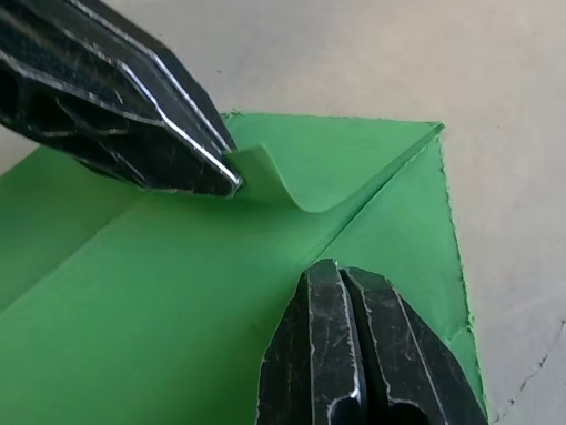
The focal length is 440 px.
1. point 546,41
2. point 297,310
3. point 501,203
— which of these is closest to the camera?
point 297,310

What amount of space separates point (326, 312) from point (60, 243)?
0.078 metres

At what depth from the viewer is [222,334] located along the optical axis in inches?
3.84

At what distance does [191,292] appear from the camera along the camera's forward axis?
0.103 metres

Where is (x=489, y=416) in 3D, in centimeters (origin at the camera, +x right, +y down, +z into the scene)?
(4.1, 4.1, 8.3)

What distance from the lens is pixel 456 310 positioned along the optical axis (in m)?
0.094

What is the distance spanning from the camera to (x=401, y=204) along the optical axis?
10.7cm

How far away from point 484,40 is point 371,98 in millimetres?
43

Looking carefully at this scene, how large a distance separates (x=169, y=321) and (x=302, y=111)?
6.9 centimetres

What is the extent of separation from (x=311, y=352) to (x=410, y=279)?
0.043m

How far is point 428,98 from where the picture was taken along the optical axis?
0.126 m

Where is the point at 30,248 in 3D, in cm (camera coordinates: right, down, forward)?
(-6.5, 0.9, 11.5)

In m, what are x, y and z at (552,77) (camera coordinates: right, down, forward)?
(0.080, -0.040, 0.124)

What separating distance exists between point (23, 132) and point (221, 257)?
0.049 m

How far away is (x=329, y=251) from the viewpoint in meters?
0.102

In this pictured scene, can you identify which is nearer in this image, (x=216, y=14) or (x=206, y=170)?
(x=206, y=170)

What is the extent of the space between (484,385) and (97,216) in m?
0.102

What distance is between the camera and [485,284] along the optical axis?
0.317 ft

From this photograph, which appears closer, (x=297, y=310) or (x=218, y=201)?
(x=297, y=310)

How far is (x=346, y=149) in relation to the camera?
11.9cm

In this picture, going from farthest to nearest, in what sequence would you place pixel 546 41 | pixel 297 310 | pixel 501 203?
pixel 546 41
pixel 501 203
pixel 297 310

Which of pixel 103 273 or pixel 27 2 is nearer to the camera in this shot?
pixel 27 2

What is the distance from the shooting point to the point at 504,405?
0.273 ft
